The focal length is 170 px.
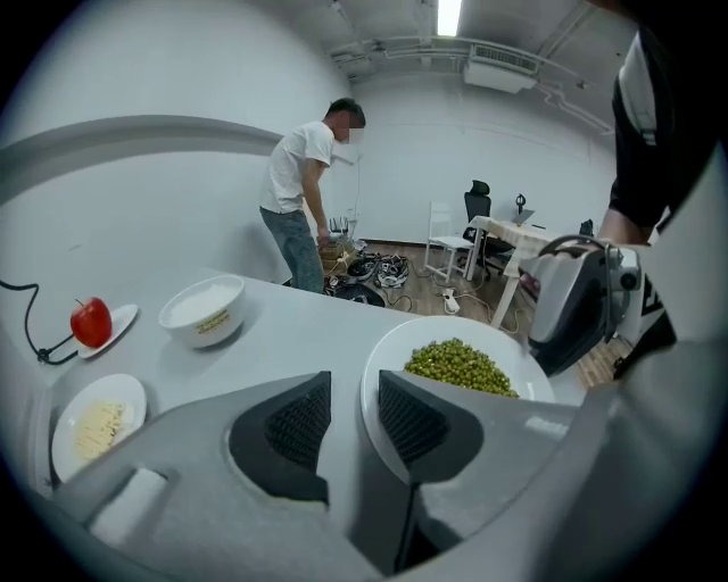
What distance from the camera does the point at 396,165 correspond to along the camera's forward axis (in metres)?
2.46

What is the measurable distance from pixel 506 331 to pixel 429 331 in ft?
4.92

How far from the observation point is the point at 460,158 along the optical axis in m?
2.13

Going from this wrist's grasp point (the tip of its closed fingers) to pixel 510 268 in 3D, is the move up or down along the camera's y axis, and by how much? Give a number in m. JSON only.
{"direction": "up", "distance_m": 0.176}

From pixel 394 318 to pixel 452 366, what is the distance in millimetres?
80

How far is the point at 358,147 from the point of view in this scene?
2455 millimetres

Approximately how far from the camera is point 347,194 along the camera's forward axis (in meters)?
2.67

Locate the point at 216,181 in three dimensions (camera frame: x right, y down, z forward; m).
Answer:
(-0.954, -0.716, 0.829)

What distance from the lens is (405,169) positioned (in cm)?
245.3

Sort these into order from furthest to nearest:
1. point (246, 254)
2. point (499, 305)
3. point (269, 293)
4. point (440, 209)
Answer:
point (440, 209), point (246, 254), point (499, 305), point (269, 293)

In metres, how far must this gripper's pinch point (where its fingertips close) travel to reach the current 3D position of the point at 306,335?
0.09

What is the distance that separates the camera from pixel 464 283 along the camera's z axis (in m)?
1.82

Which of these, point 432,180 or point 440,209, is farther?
point 432,180

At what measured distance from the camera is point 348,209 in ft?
9.20

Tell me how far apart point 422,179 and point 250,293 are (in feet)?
10.17

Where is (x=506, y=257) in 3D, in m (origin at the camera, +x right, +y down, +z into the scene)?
(2.234, -0.479, 2.141)

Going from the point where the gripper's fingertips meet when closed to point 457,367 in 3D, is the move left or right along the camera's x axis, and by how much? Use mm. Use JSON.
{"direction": "right", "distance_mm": 73}

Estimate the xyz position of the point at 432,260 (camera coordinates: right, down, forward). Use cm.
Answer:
(106.6, -41.2, 240.3)

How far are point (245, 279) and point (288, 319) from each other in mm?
164

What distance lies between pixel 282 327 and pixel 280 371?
5.6 cm

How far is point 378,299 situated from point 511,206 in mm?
2968

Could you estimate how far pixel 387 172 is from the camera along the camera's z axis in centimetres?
254.8

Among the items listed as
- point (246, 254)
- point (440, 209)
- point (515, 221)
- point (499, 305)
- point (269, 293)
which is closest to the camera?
point (269, 293)

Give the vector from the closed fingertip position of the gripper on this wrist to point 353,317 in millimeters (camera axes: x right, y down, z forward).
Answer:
(-16, -21, 82)

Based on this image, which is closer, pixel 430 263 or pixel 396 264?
pixel 396 264

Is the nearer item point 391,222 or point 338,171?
point 338,171

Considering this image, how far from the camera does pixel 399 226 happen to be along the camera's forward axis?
2.94 metres
